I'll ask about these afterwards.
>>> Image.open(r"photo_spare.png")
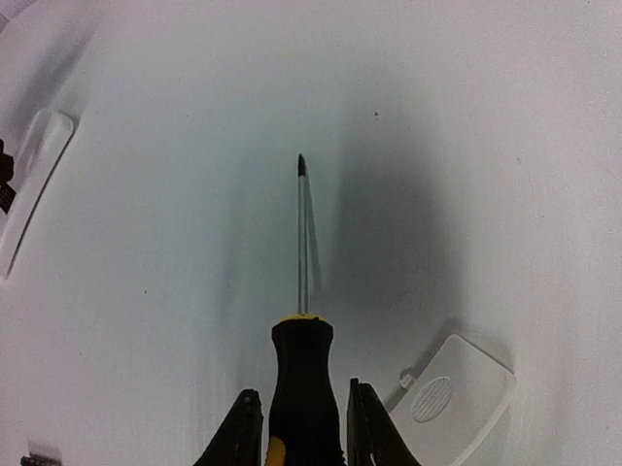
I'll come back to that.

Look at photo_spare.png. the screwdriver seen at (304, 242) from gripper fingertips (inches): 2.5
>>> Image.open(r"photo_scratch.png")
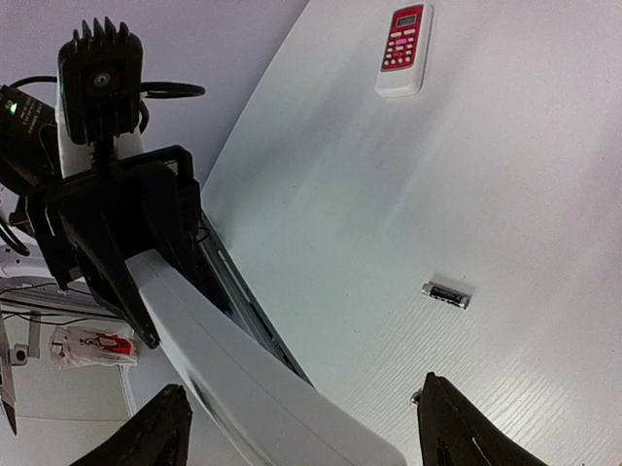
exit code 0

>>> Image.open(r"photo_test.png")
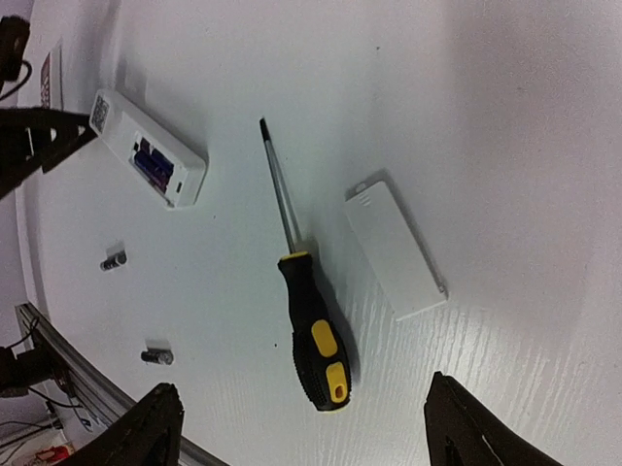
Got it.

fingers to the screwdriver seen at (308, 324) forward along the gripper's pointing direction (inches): 2.4
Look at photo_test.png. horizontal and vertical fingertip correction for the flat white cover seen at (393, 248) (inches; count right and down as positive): [1.7, -0.6]
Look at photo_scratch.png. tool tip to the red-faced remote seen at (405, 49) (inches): 14.3
